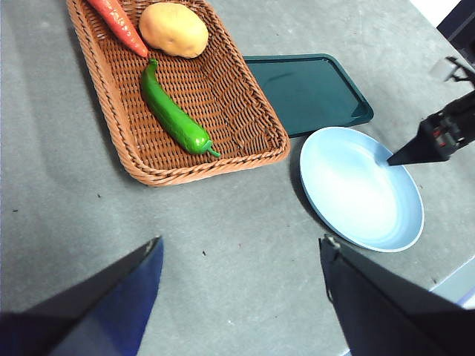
remaining stroke from the jaw tips to the wicker basket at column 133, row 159 ... 18.4 cm
remaining stroke from the jaw tips to the green pepper ... 27.4 cm
remaining stroke from the jaw tips to the plate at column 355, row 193 ... 33.5 cm
fingertip-to-green pepper lateral offset ... Left: 7.8 cm
